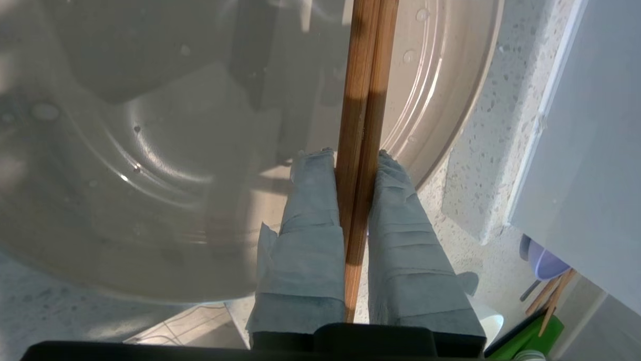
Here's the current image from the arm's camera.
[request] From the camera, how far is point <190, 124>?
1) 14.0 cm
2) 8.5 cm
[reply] 1)
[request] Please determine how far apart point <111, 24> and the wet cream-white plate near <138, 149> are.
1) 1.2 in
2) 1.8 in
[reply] 2)
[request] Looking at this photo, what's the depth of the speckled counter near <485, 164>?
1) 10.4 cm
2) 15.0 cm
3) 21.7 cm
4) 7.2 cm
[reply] 3)
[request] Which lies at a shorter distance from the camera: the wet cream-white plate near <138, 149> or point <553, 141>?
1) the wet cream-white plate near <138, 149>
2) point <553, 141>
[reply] 1)
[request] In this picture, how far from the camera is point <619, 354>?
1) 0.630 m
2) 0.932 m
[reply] 1)
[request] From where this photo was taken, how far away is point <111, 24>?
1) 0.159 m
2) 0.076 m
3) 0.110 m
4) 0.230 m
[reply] 3)
